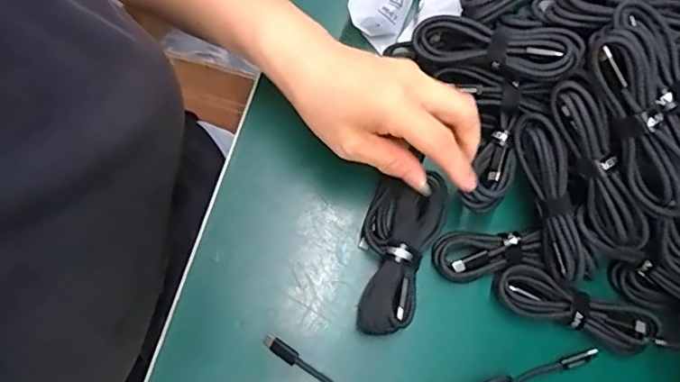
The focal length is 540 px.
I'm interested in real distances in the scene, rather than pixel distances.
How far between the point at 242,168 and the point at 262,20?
107mm

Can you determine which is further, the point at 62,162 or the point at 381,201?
the point at 381,201

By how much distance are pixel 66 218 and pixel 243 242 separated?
146 millimetres

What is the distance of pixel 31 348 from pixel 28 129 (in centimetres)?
9.4

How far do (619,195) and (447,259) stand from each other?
11.5 centimetres

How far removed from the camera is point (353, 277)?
0.383 meters

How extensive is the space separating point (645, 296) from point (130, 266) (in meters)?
0.339

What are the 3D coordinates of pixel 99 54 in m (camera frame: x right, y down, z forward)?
(-0.119, -0.068, 0.266)

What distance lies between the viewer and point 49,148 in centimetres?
23.8

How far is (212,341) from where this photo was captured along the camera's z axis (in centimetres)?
36.5

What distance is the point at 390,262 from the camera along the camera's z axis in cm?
35.3

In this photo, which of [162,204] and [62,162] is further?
[162,204]

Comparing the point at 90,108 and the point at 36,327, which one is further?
the point at 90,108

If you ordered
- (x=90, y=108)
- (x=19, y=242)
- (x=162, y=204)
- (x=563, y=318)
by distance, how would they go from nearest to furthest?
(x=19, y=242), (x=90, y=108), (x=162, y=204), (x=563, y=318)

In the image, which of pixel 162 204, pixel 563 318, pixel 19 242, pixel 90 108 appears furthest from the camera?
pixel 563 318

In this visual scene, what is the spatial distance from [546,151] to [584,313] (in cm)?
11.4

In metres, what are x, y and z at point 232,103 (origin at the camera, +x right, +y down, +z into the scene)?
(-0.177, -0.144, 0.879)

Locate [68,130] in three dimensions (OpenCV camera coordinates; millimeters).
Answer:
(-126, -28, 248)

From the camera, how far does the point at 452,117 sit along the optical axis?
32.3cm

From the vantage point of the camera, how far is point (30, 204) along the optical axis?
0.229 meters

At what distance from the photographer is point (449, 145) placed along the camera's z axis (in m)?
0.321

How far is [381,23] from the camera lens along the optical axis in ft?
1.350

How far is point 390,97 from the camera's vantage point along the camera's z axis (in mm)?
308
